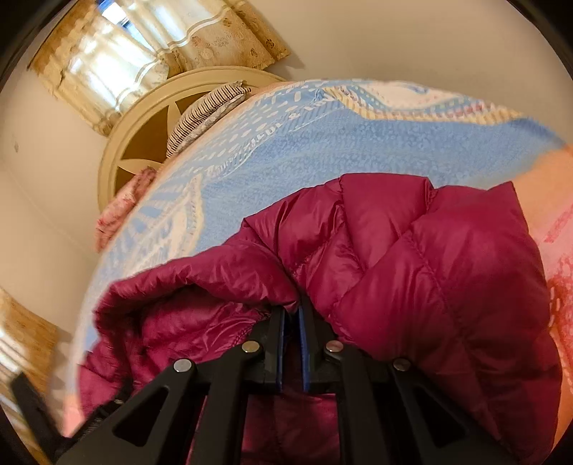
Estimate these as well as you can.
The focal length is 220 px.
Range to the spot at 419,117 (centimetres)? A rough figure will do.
approximately 17 centimetres
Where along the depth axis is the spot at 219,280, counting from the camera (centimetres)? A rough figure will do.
approximately 11 centimetres
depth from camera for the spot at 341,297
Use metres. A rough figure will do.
approximately 0.10 metres
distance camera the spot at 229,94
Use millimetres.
approximately 930 millimetres
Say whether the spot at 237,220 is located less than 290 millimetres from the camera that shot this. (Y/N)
Y
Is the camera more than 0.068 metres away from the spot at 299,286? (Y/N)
Y
